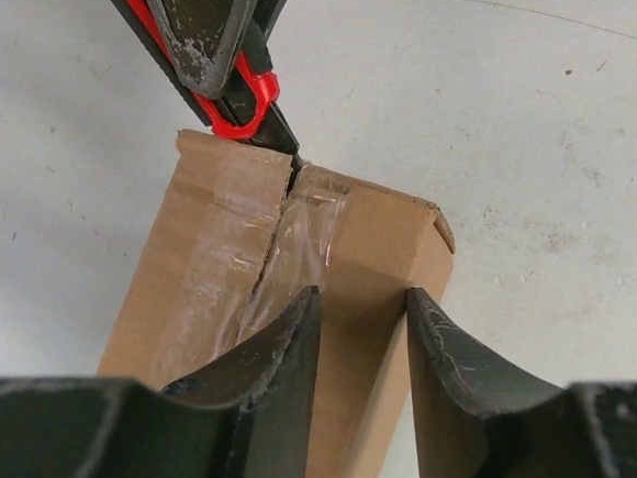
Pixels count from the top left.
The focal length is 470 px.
I'm trying to tell which is farther from the camera, pixel x=9, y=188 or pixel x=533, y=247. Reply in plain English.

Between pixel x=9, y=188 and pixel x=533, y=247, the object deeper in the scene is pixel x=9, y=188.

Not the pixel distance, the real one: how far is pixel x=9, y=188 from pixel x=533, y=247? Reply in plain English.

The distance from pixel x=9, y=188 to pixel x=533, y=247 is 370 millimetres.

Estimate the camera's range to pixel x=380, y=80. Reply in plain English.

The distance from the camera to pixel x=380, y=80 is 275 millimetres.

Tell me the distance from the viewpoint to pixel x=623, y=367. Reply in plain English.

The picture puts pixel x=623, y=367 at a depth of 221 millimetres.

Can you tell me whether pixel x=312, y=6 or pixel x=583, y=218 is closer to the camera? Reply in plain English.

In the depth comparison of pixel x=312, y=6 and pixel x=583, y=218, the closer one is pixel x=583, y=218.

how far away is pixel x=294, y=375 from the camera in this shot
Reply in plain English.

The camera depth at pixel x=294, y=375 is 104 millimetres.

